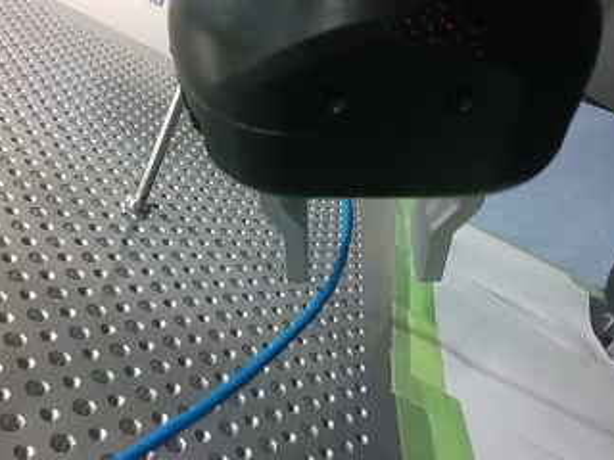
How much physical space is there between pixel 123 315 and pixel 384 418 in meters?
0.153

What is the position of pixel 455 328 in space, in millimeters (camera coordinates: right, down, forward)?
(122, 81, 476)

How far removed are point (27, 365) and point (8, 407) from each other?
2.7 centimetres

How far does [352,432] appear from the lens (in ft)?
0.986

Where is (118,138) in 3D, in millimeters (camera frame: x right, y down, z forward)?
(-152, -73, 477)

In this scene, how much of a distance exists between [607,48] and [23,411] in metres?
1.298

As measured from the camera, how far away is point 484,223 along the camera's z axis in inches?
36.34

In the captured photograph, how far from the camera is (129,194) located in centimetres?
40.5

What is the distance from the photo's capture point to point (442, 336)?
45.0cm

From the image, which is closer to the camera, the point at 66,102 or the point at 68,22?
the point at 66,102

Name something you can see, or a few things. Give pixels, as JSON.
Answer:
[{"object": "blue cable", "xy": [271, 353]}]

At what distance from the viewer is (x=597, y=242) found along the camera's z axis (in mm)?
936

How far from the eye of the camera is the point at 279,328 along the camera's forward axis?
13.83 inches

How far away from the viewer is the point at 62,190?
370mm

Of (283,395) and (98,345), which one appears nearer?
(98,345)

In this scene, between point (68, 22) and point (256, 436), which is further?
point (68, 22)

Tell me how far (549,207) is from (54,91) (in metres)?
0.782

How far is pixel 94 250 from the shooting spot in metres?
0.333
